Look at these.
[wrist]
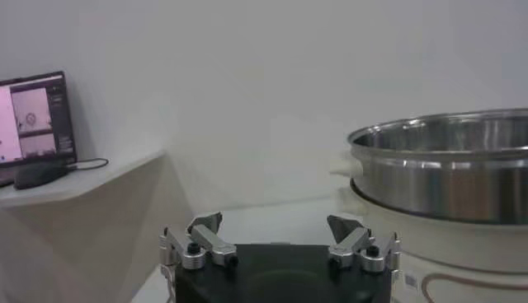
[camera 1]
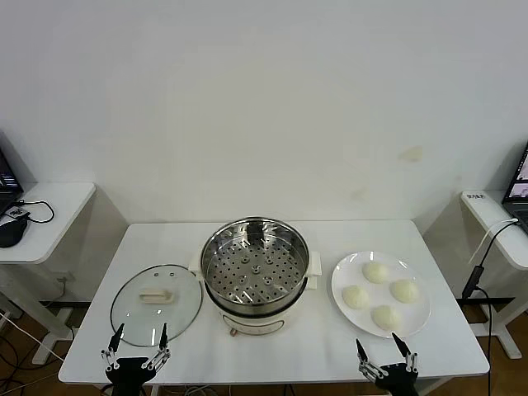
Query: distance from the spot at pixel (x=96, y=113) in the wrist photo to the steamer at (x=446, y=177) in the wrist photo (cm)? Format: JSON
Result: {"answer_cm": 86.5}
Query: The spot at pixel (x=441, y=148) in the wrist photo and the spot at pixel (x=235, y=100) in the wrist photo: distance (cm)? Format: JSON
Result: {"answer_cm": 48.6}
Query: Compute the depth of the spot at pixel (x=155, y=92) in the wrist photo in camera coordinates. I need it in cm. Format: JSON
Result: {"answer_cm": 75.5}
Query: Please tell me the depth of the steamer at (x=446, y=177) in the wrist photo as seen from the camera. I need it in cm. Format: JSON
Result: {"answer_cm": 28.4}
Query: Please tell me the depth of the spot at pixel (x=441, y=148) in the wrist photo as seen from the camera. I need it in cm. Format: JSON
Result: {"answer_cm": 47.0}
